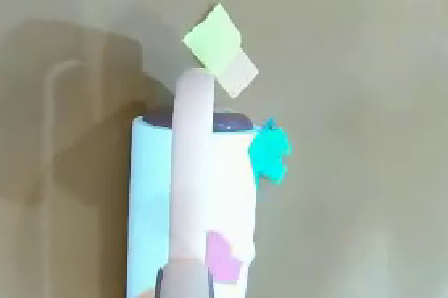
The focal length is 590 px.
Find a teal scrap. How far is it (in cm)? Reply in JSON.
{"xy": [269, 147], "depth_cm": 27.3}
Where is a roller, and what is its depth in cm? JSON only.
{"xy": [194, 203], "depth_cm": 17.6}
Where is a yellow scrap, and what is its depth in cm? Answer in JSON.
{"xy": [221, 50], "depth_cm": 23.9}
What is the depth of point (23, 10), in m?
0.175
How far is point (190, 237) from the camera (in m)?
0.177
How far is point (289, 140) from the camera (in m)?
0.288
